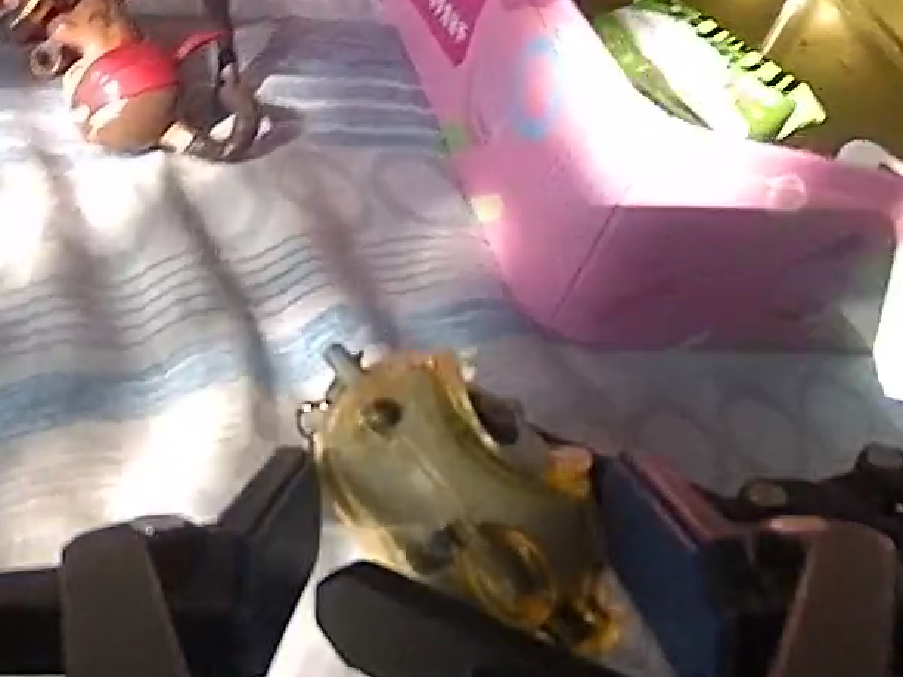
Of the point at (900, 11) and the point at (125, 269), the point at (900, 11) is higher.
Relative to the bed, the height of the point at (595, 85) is six centimetres.
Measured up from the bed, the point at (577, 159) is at four centimetres.
